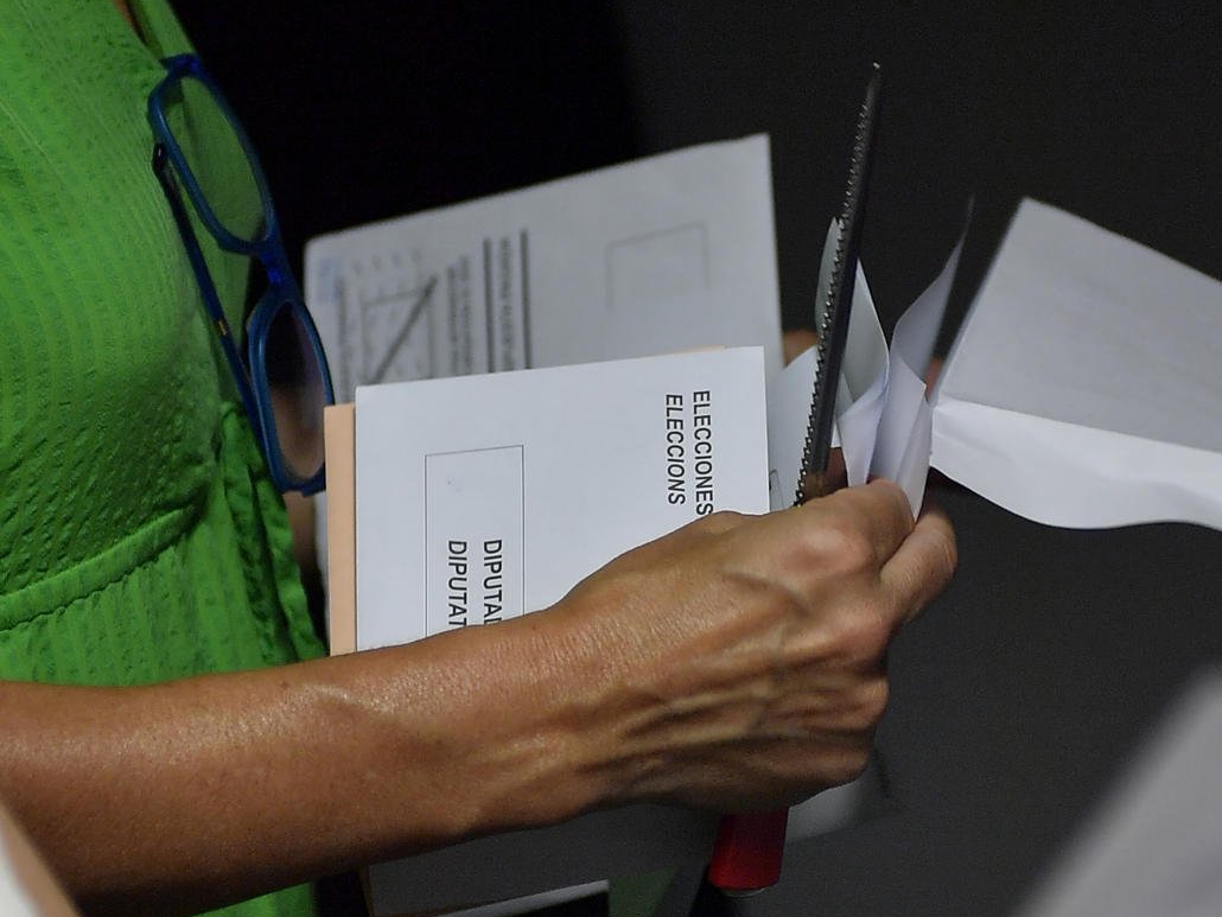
The blue eyeglasses near (249, 231) lie at roughly 98.1 cm from the camera.
The direct distance between the letter opener near (763, 833) and the blue eyeglasses near (249, 231) works out to 27.2 cm.
The camera sees the letter opener near (763, 833) at a depth of 87.1 cm.
The camera depth at the spot at (138, 634) is 89.5 cm.
The direct distance between the spot at (597, 713) and the spot at (138, 634) works out to 15.4 cm.
The spot at (597, 713) has a depth from the camera of 82.5 cm.
